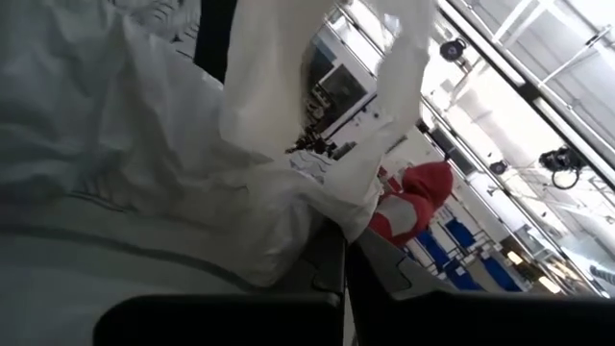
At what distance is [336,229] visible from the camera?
0.298 feet

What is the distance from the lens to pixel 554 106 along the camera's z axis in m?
2.07

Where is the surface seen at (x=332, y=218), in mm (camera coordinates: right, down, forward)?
(7, 14, 98)

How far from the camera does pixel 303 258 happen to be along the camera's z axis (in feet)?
0.24

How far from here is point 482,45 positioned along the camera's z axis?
2.10 m

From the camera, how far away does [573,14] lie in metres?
2.43

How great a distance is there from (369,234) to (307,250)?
0.02 m

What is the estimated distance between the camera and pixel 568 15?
2441mm

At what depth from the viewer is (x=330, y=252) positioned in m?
0.08

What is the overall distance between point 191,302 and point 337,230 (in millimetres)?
58

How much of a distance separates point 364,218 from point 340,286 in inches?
1.41

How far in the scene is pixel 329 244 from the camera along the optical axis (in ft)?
0.26

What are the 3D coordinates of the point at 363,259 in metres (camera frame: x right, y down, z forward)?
(0.013, 0.020, 0.075)

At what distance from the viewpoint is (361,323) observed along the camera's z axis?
8.0cm

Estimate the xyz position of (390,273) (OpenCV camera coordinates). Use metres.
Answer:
(0.017, 0.021, 0.065)
